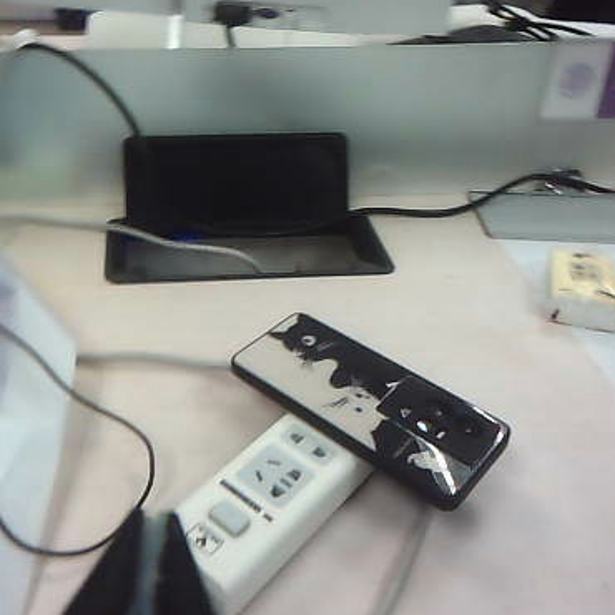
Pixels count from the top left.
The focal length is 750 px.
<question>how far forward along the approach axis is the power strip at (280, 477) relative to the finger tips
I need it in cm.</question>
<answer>24.8 cm</answer>
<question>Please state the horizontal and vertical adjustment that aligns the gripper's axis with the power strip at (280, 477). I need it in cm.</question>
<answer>3.8 cm right, then 26.4 cm down</answer>
